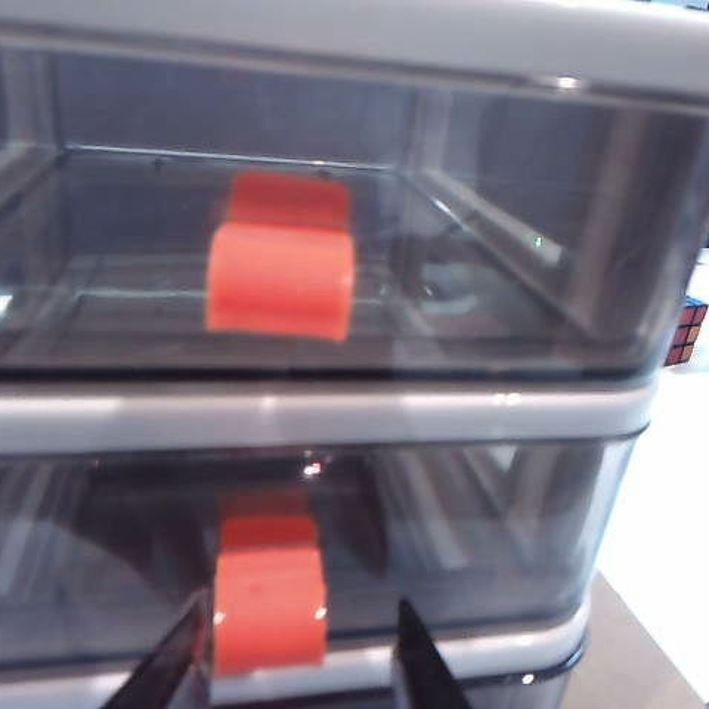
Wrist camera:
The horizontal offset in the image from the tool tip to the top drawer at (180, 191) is 15 mm left.
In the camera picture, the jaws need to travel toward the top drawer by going up.
